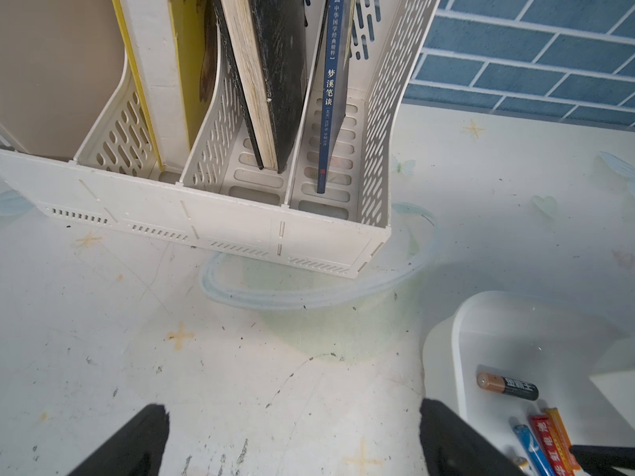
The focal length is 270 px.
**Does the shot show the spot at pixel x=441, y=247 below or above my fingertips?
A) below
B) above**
B

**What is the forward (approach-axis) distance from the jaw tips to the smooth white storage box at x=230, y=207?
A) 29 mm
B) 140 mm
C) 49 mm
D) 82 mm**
B

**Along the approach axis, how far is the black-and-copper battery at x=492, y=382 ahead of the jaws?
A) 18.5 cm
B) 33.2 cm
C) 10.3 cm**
C

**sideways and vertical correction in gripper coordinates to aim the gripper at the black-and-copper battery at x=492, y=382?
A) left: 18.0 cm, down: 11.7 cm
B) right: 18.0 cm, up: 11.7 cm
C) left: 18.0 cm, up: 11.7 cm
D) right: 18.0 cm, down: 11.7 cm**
D

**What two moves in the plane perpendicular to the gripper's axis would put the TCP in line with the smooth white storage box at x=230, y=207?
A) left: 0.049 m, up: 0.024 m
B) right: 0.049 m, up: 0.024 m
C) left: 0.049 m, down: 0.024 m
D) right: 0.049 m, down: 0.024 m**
A

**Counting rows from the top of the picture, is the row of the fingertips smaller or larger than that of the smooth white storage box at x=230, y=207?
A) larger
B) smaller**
A

